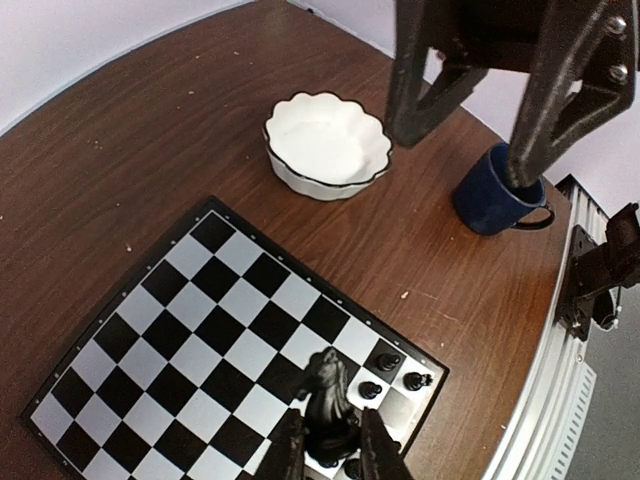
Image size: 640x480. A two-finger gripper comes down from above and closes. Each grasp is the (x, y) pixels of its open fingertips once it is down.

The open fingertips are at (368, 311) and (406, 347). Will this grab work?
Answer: No

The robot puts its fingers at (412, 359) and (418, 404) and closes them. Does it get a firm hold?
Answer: Yes

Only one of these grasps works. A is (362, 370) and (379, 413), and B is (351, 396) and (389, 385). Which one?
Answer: B

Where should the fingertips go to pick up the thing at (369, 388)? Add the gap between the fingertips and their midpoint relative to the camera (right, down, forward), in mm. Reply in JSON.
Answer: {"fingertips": [[369, 370], [372, 411]], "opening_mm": 35, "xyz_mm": [35, 118, 264]}

